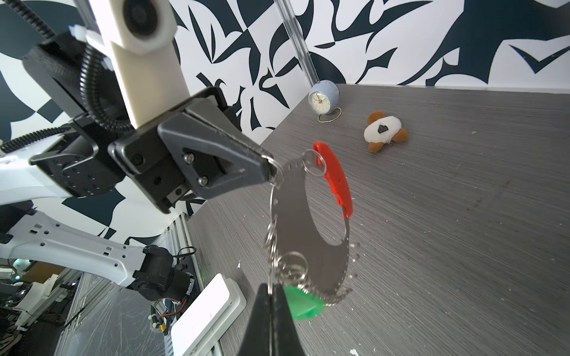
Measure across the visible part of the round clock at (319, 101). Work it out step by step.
True span ≈ 8.8 cm
Edges: (308, 103), (338, 99)
Apparent span = √((338 − 308)² + (103 − 99)²) = 30 px
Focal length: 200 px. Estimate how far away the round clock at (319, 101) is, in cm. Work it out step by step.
Depth = focal length × true span ÷ apparent span = 200 × 8.8 ÷ 30 = 58.7 cm
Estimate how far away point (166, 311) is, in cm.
47.3
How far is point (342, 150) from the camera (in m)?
0.516
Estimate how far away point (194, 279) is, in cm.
52.2
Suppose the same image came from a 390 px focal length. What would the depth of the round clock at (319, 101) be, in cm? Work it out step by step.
Depth = focal length × true span ÷ apparent span = 390 × 8.8 ÷ 30 = 114.4 cm
